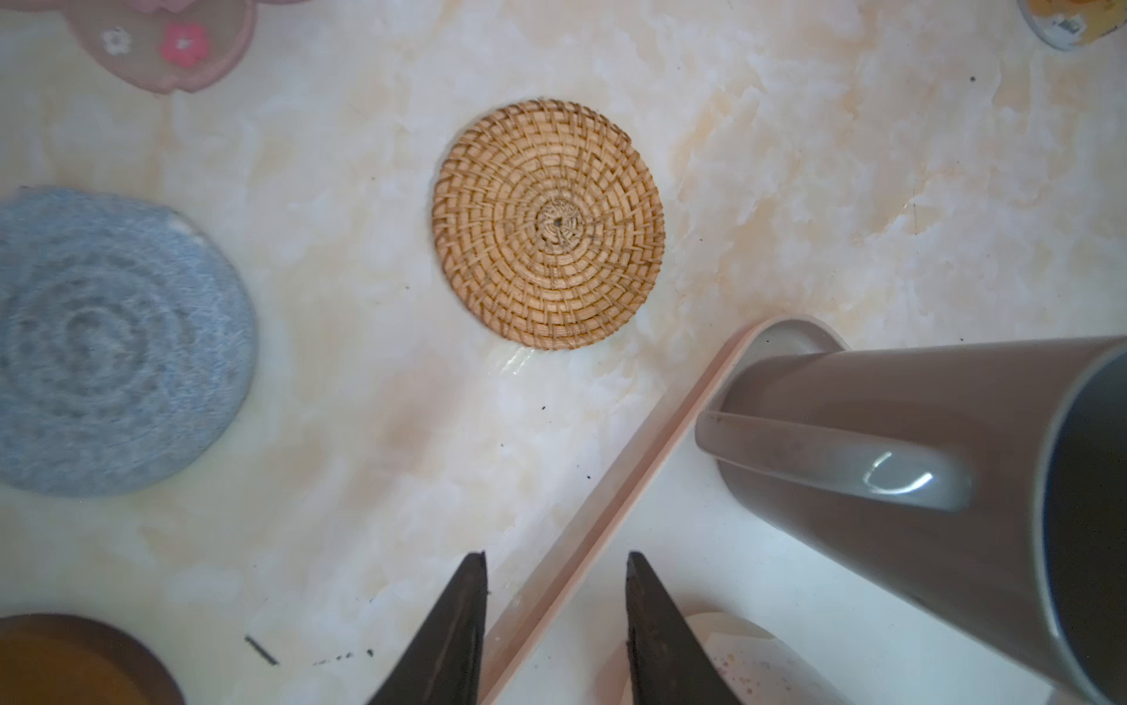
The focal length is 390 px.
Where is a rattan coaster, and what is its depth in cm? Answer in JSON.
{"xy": [549, 224], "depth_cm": 18.1}
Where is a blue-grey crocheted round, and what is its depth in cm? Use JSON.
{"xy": [127, 314], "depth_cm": 14.7}
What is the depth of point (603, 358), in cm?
18.6
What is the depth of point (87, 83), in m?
0.154
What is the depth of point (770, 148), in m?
0.209
